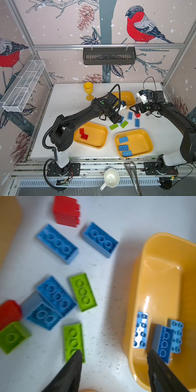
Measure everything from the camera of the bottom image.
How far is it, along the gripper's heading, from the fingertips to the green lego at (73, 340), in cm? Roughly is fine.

8 cm.

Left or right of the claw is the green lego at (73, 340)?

Left.

